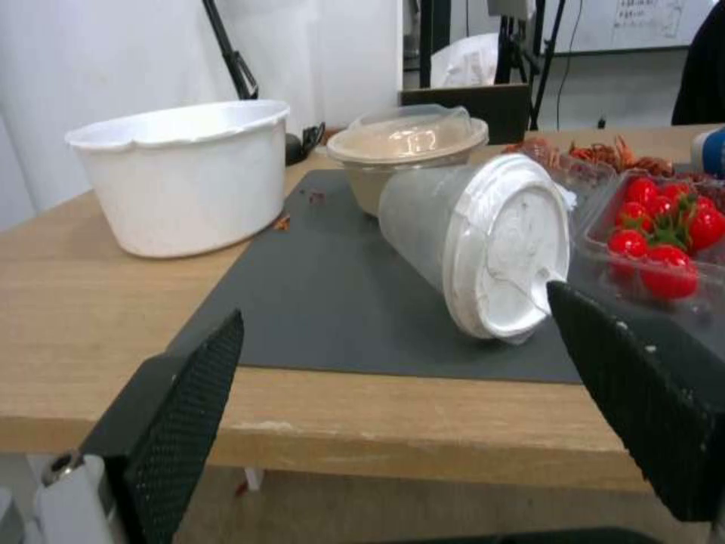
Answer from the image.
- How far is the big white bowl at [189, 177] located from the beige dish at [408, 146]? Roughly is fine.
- approx 21 cm
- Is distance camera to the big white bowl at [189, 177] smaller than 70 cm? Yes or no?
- yes
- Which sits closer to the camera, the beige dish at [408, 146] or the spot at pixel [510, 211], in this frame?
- The spot at pixel [510, 211] is closer.
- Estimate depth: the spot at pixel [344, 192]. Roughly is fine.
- 51 cm.
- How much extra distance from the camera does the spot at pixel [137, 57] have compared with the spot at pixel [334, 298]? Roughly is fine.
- Around 47 cm deeper.
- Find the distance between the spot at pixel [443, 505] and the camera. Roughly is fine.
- Roughly 100 cm from the viewpoint.
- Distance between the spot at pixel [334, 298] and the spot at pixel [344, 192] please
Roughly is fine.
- 23 cm or so.
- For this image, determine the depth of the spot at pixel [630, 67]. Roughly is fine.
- It's roughly 249 cm from the lens.
